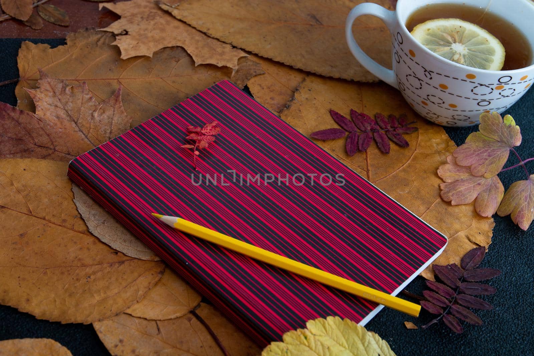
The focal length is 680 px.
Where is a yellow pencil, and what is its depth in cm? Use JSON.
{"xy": [291, 266], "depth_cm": 38.1}
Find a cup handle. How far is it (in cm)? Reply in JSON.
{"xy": [356, 48], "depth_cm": 48.4}
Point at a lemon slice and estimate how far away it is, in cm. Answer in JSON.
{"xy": [461, 43], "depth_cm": 45.1}
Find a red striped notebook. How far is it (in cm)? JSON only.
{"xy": [258, 212], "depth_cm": 40.6}
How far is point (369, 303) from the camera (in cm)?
37.6
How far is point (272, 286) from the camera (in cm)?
37.9
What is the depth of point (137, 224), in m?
0.400
